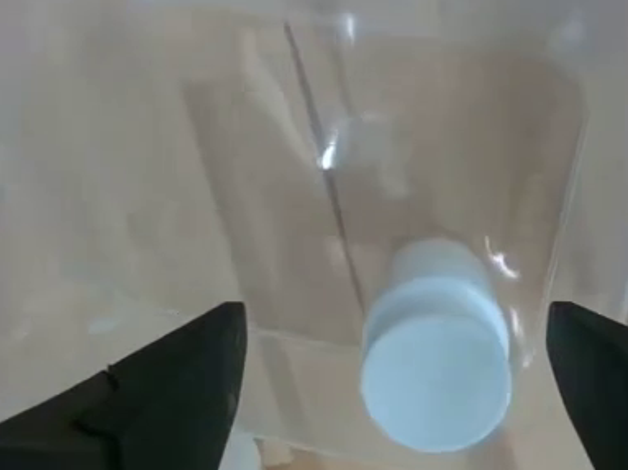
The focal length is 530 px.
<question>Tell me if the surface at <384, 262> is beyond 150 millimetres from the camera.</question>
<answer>yes</answer>
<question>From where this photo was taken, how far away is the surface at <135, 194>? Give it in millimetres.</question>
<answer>~217 millimetres</answer>
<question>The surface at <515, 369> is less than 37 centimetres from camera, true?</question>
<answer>yes</answer>
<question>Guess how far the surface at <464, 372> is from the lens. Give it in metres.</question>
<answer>~0.130 metres</answer>
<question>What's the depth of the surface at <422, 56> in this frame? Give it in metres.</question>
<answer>~0.185 metres</answer>
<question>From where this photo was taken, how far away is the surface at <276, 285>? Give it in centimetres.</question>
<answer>~21.3 centimetres</answer>
